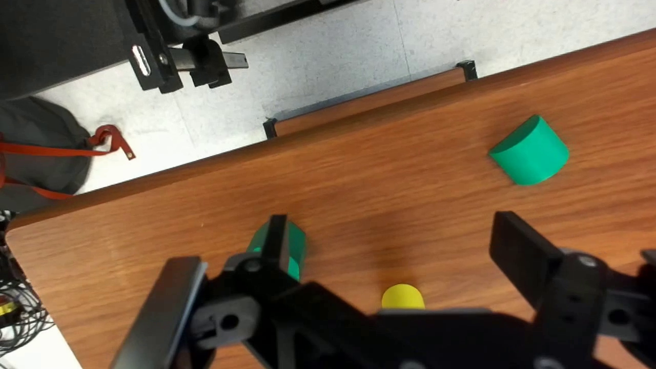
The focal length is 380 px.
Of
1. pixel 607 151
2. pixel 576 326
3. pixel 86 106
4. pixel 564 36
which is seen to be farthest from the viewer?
pixel 86 106

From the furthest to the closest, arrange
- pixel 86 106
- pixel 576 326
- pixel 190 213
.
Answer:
1. pixel 86 106
2. pixel 190 213
3. pixel 576 326

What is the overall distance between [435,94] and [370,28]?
70.6 centimetres

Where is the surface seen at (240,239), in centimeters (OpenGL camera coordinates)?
(-6.6, -3.9, -27.7)

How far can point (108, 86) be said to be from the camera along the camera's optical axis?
3.254ft

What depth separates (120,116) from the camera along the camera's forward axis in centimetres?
101.9

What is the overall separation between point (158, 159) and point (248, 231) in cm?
89.3

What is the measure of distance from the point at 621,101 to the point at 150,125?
1.042m

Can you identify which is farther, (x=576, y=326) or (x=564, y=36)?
(x=564, y=36)

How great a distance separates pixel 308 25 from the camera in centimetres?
88.4

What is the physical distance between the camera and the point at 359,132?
23.9cm

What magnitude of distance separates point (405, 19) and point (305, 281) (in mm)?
759

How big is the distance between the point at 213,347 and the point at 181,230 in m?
0.185

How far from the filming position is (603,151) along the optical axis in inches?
8.95

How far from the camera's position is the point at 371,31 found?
87.6cm

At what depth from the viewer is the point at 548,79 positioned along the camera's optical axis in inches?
8.46

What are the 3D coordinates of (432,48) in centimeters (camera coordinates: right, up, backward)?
(24.1, 32.0, -87.7)

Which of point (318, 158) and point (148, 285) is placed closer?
point (318, 158)

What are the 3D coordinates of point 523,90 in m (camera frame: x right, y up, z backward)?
(0.113, 0.056, -0.219)

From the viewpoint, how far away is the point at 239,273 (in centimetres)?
10.9

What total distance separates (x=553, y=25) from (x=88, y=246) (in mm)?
968

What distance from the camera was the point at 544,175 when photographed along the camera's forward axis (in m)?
0.215
